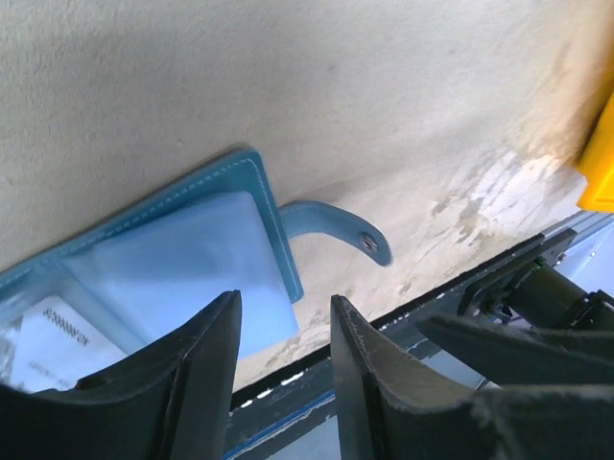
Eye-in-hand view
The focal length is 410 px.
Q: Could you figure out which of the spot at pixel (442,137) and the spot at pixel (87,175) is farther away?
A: the spot at pixel (442,137)
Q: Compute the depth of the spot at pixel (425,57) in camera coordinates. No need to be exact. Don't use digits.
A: one hundred seventy-six millimetres
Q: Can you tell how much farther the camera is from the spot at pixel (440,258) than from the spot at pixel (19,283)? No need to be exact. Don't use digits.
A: two hundred millimetres
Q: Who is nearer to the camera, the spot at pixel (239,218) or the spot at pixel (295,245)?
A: the spot at pixel (239,218)
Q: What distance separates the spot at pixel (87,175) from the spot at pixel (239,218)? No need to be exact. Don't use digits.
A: forty-nine millimetres
